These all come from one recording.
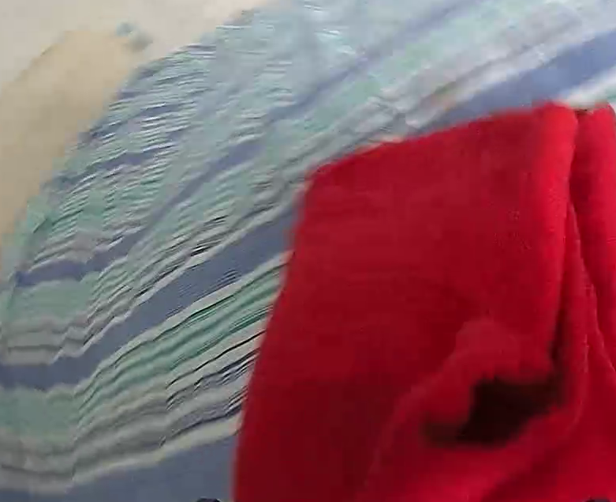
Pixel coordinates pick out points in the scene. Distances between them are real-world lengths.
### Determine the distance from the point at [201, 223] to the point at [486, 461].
43 centimetres

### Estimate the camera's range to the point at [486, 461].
14 centimetres

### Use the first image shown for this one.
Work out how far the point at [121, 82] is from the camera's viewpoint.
149 centimetres

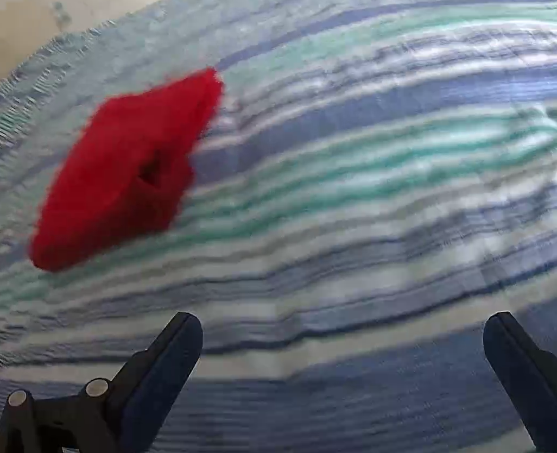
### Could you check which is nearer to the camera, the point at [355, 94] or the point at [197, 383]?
the point at [197, 383]

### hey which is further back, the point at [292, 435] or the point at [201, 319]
the point at [201, 319]

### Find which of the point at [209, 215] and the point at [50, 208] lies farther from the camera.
the point at [50, 208]

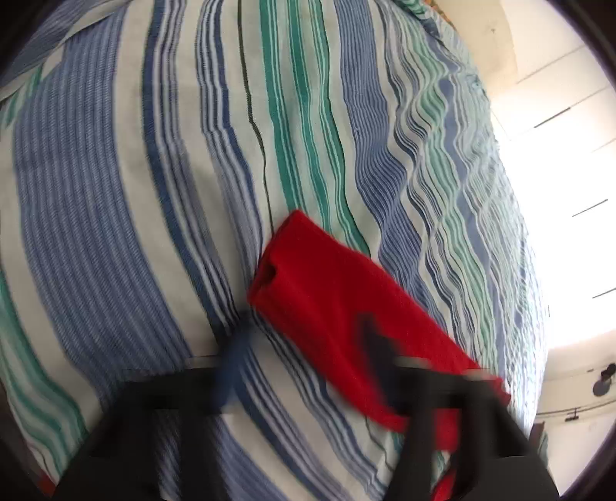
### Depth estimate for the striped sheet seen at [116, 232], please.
7 centimetres

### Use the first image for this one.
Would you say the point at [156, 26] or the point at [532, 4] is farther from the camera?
the point at [156, 26]

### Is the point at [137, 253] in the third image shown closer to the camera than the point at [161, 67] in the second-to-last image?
yep

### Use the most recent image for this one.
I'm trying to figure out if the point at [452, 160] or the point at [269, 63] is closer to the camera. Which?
the point at [269, 63]

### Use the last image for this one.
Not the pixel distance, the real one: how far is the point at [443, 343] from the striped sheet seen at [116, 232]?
25 centimetres

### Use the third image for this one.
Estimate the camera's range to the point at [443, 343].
18 centimetres

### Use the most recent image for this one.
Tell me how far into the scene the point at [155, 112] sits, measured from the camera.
7 centimetres

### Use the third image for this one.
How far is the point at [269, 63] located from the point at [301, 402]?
18 centimetres

